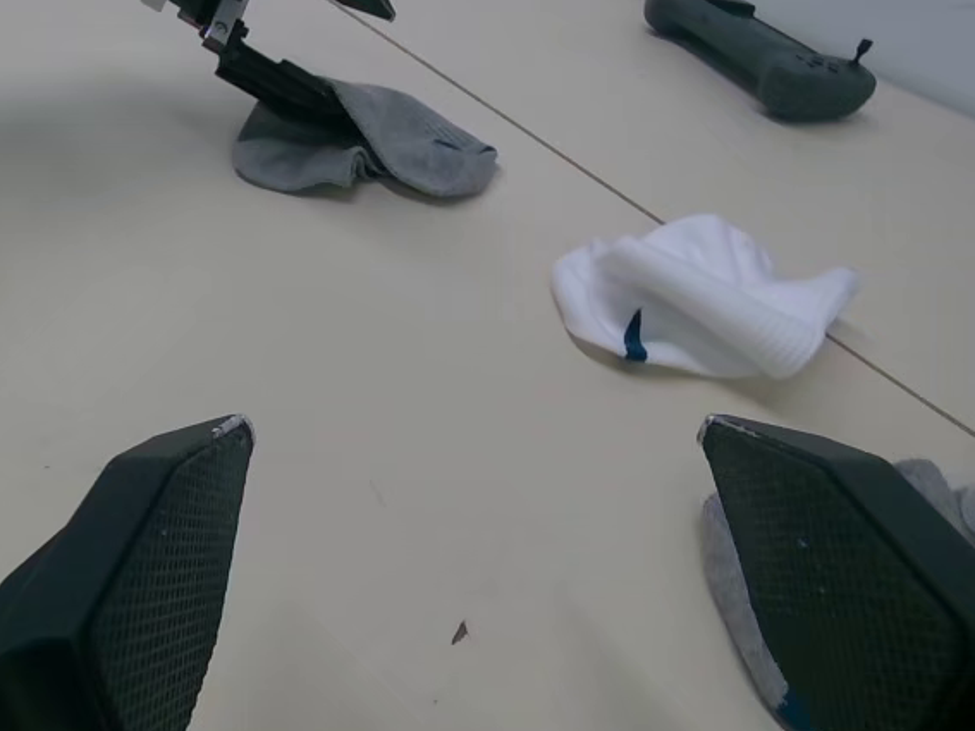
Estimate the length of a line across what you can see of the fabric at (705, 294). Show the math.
True size ~ 11.3 cm
Edges: (556, 265), (834, 319)
Size in the image = sqrt((834 - 556)**2 + (319 - 265)**2) = 283 px
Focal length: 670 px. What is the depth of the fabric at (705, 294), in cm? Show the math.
Depth = focal length * true size / size in the image = 670 * 11.3 / 283 = 26.8 cm
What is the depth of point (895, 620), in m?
0.063
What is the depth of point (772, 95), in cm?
47.3
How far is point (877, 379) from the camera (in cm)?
27.7
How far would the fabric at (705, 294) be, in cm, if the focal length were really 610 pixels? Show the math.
Depth = focal length * true size / size in the image = 610 * 11.3 / 283 = 24.4 cm
